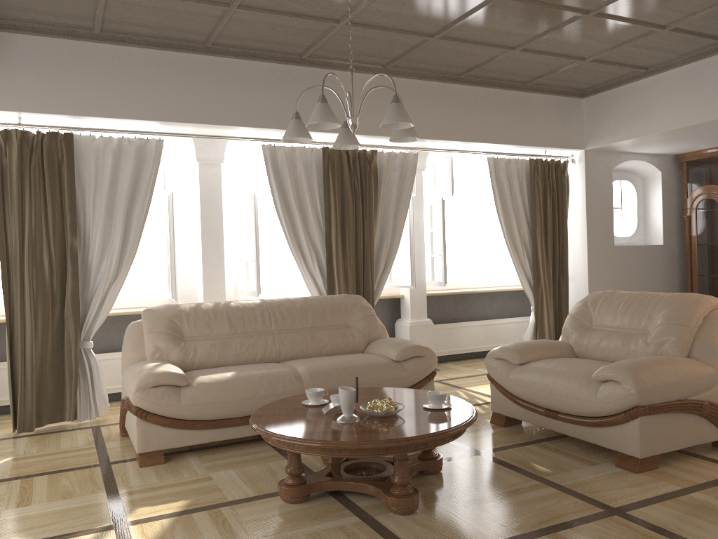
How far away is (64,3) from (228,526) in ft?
11.2

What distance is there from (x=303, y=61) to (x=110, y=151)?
5.74ft

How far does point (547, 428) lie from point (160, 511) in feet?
7.58

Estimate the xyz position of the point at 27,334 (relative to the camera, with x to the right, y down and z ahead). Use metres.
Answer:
(-2.40, 0.47, 4.50)

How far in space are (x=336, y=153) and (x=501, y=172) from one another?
6.29 feet

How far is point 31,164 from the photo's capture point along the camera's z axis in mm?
4529

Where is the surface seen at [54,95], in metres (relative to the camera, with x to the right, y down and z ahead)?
(-2.21, -1.26, 4.51)

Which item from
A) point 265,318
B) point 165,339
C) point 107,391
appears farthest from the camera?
point 107,391

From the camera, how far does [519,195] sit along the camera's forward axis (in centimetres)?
659

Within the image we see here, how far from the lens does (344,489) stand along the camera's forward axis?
3054mm

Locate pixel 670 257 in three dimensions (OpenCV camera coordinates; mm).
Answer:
(3700, -137, 7382)

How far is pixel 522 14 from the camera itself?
4.48 metres

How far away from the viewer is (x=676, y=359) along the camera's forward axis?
11.5 feet

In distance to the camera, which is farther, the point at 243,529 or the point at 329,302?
the point at 329,302

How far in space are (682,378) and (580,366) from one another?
573 millimetres

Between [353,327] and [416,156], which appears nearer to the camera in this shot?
[353,327]

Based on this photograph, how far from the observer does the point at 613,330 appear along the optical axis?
4.09 m

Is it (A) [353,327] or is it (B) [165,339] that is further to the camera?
(A) [353,327]

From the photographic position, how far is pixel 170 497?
3.14m

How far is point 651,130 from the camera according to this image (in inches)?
237

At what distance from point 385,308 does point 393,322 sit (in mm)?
183

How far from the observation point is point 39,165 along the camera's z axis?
4564mm

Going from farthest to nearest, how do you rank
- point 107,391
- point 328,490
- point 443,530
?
point 107,391
point 328,490
point 443,530
